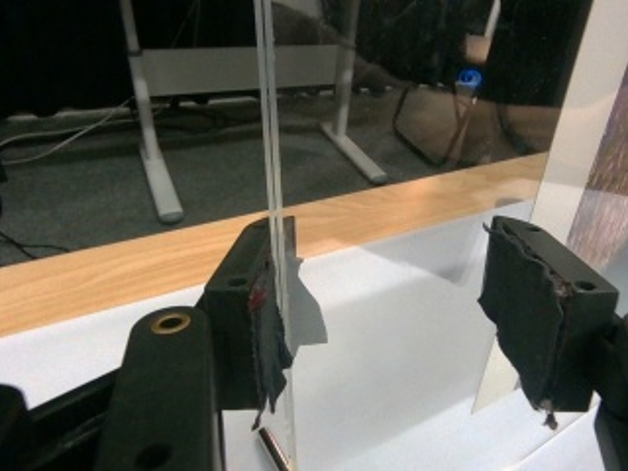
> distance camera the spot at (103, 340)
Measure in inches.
Approx. 9.2in
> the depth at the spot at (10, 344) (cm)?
Approx. 22.8cm
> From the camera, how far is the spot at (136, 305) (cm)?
Approx. 25.3cm
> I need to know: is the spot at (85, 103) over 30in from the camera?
Yes
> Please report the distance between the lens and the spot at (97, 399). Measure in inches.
Approx. 2.6in
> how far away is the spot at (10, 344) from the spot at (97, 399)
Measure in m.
Approx. 0.204m
